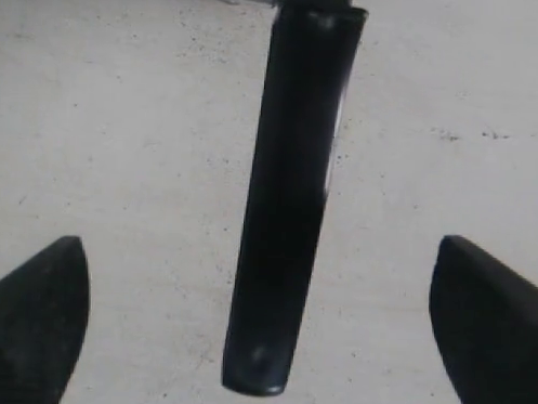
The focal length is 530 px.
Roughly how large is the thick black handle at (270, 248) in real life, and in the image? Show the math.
Physical size ≈ 9.6 cm
Opposite edges: (240, 392), (322, 11)
Apparent size = √((322 - 240)² + (392 - 11)²) = 390 px
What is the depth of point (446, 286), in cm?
11.2
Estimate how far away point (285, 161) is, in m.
0.12
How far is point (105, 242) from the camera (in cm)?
20.4
